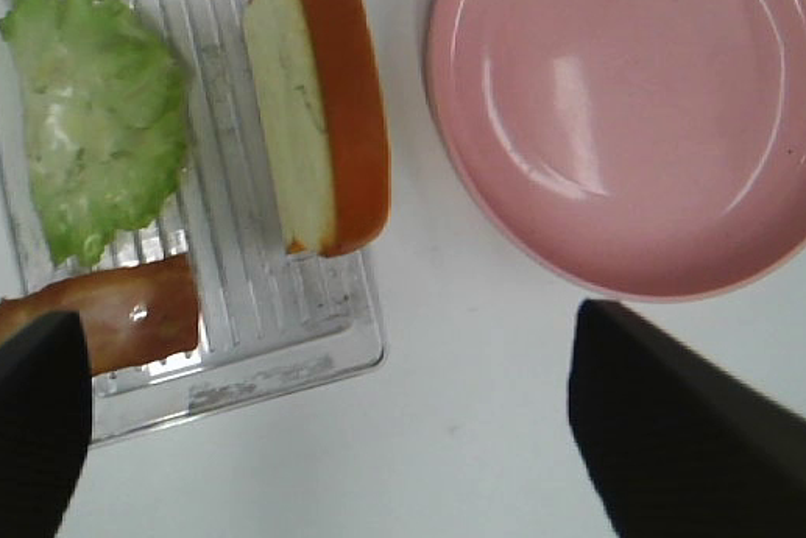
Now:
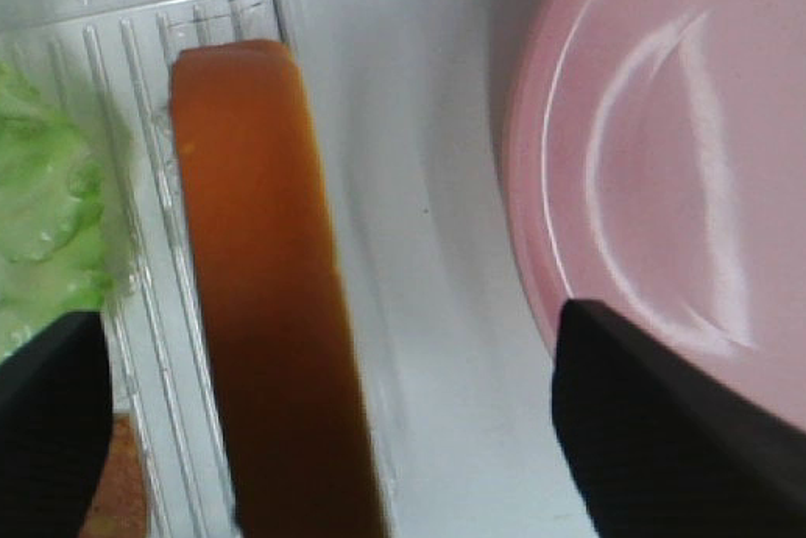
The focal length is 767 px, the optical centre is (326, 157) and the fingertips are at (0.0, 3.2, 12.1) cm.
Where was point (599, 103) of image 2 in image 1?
[485, 39]
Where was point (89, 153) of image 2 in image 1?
[173, 62]
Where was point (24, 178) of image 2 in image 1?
[135, 75]
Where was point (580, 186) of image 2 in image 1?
[478, 89]
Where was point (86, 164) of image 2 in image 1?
[171, 69]
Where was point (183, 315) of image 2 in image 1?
[223, 184]
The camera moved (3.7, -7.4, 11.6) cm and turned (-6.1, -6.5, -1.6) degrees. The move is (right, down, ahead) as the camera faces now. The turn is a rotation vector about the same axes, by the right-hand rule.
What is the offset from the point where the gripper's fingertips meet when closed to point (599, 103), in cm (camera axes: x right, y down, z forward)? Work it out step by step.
Match in image 1: (485, 39)
Lens distortion: small
Corrected for the turn = (485, 39) rotated by (6.1, 6.5, 1.6) degrees = (588, -45)
Shift in y = -45 - 103 = -148 px
Pixels from centre = -45 - 157 = -202 px
Depth = (focal length * move down - pixels from centre * move ahead) / shift = (767 * (-7.4) - (-202) * 11.6) / (-148) = (-5675.8 - (-2343.2)) / (-148) = -3332.6 / (-148) = 22.5 cm
Right of the camera = (x - centre x) * depth / focal length = (599 - 326) * 22.5 / 767 = 8.0 cm
Down from the camera = (y - centre y) * depth / focal length = (103 - 157) * 22.5 / 767 = -1.6 cm
From the fingertips = (right, down, depth) - fingertips = (8.0, -1.6, 22.5) - (0.0, 3.2, 12.1) = (8.0, -4.8, 10.4) cm
Between the fingers? no
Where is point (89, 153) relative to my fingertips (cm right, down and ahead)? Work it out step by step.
Match in image 1: (173, 62)
Lens distortion: small
Corrected for the turn = (173, 62) rotated by (6.1, 6.5, 1.6) degrees = (264, -23)
Shift in y = -23 - 153 = -176 px
Pixels from centre = -23 - 157 = -180 px
Depth = (focal length * move down - pixels from centre * move ahead) / shift = (767 * (-7.4) - (-180) * 11.6) / (-176) = (-5675.8 - (-2088)) / (-176) = -3587.8 / (-176) = 20.4 cm
Right of the camera = (x - centre x) * depth / focal length = (89 - 326) * 20.4 / 767 = -6.3 cm
Down from the camera = (y - centre y) * depth / focal length = (153 - 157) * 20.4 / 767 = -0.1 cm
From the fingertips = (right, down, depth) - fingertips = (-6.3, -0.1, 20.4) - (0.0, 3.2, 12.1) = (-6.3, -3.3, 8.3) cm
Between the fingers? no
